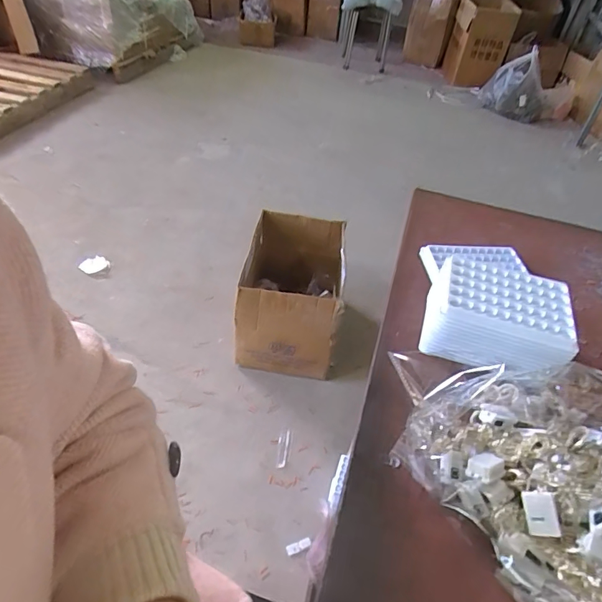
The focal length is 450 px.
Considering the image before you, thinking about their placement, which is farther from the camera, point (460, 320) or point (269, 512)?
point (269, 512)

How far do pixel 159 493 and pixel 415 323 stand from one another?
33.4cm

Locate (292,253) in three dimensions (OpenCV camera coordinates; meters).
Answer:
(-0.029, -0.155, 1.444)

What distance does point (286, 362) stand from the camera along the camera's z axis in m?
1.271

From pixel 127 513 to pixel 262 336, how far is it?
3.075 feet

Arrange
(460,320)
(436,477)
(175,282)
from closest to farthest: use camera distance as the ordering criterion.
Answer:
(436,477) < (460,320) < (175,282)

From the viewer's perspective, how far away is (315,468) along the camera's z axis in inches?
44.27

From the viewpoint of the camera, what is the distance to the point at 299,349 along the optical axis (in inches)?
48.51

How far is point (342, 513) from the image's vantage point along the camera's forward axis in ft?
1.169

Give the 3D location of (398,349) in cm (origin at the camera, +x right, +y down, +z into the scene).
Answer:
(10.5, 5.2, 48.3)

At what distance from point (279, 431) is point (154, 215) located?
3.755ft

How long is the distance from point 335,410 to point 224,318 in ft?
1.502

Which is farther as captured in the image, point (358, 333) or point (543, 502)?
point (358, 333)

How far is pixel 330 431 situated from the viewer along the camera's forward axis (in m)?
1.191

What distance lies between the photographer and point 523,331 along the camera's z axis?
0.432 m

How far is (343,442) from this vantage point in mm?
1164

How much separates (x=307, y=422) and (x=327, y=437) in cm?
7.0

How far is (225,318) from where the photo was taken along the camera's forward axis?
55.62 inches

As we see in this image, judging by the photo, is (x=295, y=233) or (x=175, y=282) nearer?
(x=295, y=233)

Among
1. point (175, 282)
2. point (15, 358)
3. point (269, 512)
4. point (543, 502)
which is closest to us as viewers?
point (15, 358)

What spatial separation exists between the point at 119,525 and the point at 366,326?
127.6 centimetres

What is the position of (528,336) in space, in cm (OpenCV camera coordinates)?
(21.8, 3.4, 43.3)

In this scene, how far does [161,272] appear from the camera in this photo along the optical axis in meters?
1.610
